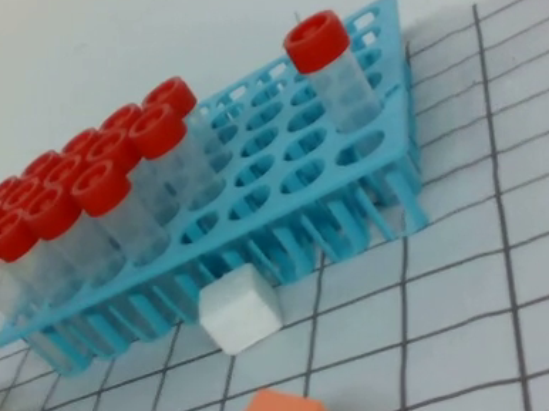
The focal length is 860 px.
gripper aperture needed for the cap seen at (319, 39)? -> Just about 1.1 inches.
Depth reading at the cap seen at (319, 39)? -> Approximately 15.7 inches.
